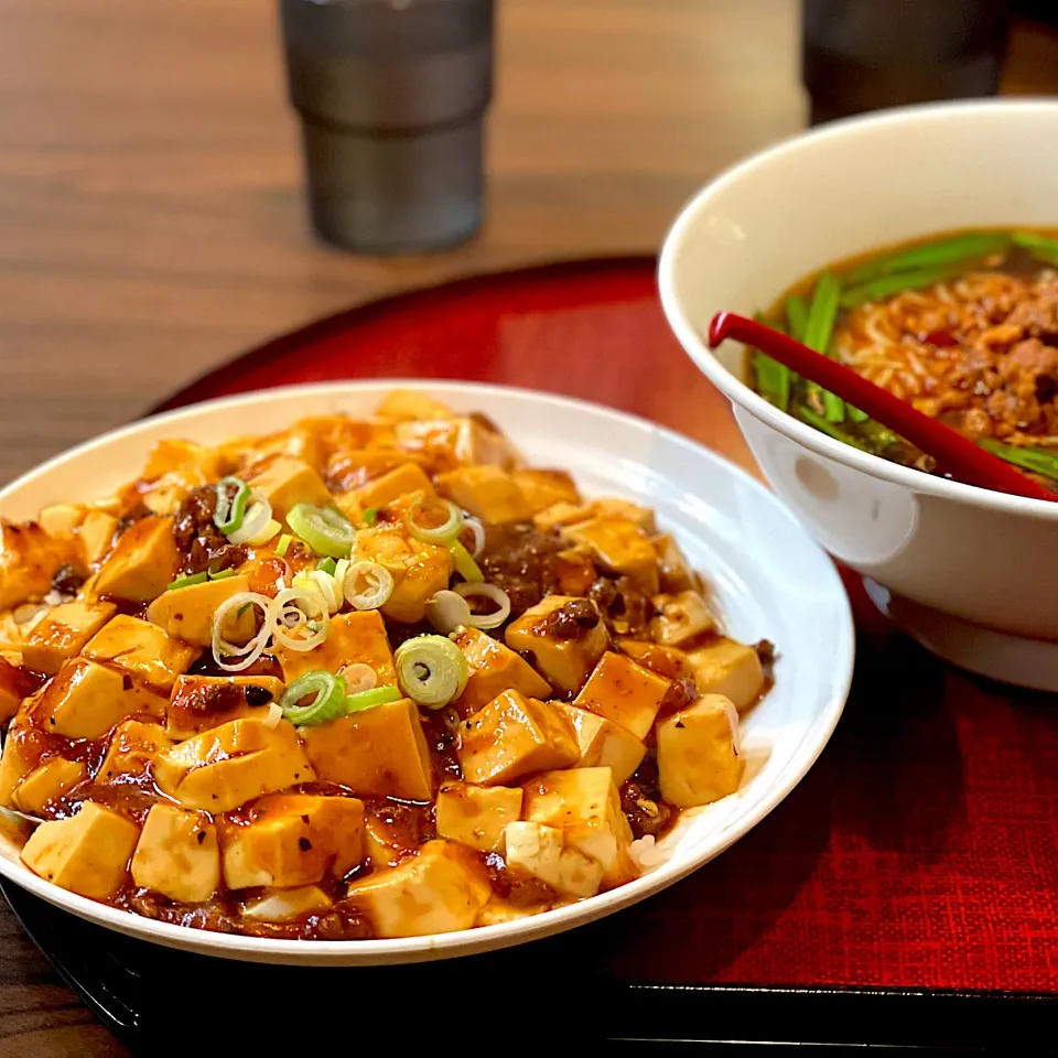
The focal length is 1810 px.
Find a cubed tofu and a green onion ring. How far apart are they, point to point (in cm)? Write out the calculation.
Cubed tofu: pixel (233, 765), depth ≈ 41.6 cm
Green onion ring: pixel (431, 670), depth ≈ 44.4 cm
Gap in the image plane ≈ 4.8 cm
Depth gap = 44.4 − 41.6 = 2.8 cm
Distance = √(gap in the image plane² + depth gap²) = √(4.8² + 2.8²) = 5.6 cm
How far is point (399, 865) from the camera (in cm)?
41.2
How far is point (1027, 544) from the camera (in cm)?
41.1
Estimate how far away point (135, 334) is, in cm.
64.8
